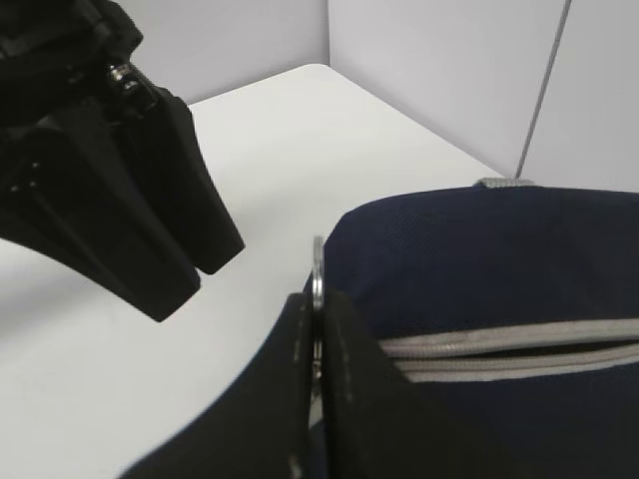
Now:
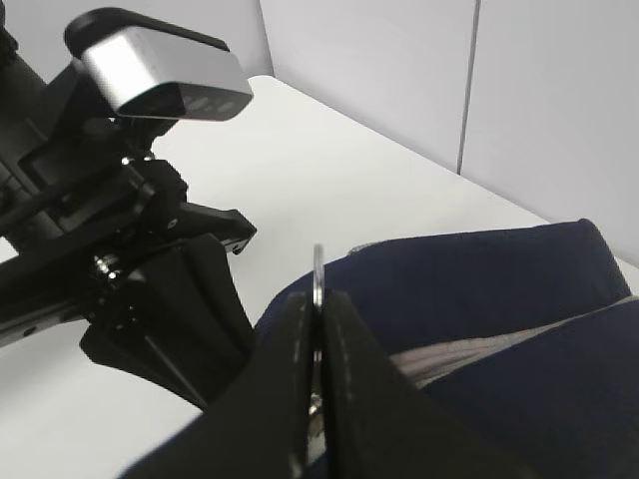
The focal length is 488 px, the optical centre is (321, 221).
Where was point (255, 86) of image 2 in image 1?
[309, 74]
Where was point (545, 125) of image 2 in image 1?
[626, 135]
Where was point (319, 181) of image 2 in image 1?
[365, 173]
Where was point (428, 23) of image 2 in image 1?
[507, 16]
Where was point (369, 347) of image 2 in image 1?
on the gripper
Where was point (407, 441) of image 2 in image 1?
on the gripper
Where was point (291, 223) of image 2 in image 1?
[331, 211]
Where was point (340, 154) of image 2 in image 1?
[391, 149]
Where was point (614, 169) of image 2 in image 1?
out of view
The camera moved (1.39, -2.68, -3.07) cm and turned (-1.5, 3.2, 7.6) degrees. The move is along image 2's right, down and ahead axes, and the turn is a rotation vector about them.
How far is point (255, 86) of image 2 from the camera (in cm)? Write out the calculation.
Match in image 1: (309, 74)
Lens distortion: small
Without the rotation = (309, 74) rotated by (1.5, -3.2, -7.6) degrees = (261, 64)
Shift in y = 64 - 86 = -22 px
Pixels from centre = 64 - 221 = -157 px
Depth = (focal length * move down - pixels from centre * move ahead) / shift = (488 * (-2.68) - (-157) * (-3.07)) / (-22) = (-1307.84 - 481.99) / (-22) = -1789.83 / (-22) = 81.4 cm
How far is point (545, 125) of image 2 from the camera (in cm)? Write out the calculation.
Match in image 1: (626, 135)
Lens distortion: small
Without the rotation = (626, 135) rotated by (1.5, -3.2, -7.6) degrees = (577, 88)
Shift in y = 88 - 125 = -37 px
Pixels from centre = 88 - 221 = -133 px
Depth = (focal length * move down - pixels from centre * move ahead) / shift = (488 * (-2.68) - (-133) * (-3.07)) / (-37) = (-1307.84 - 408.31) / (-37) = -1716.15 / (-37) = 46.4 cm
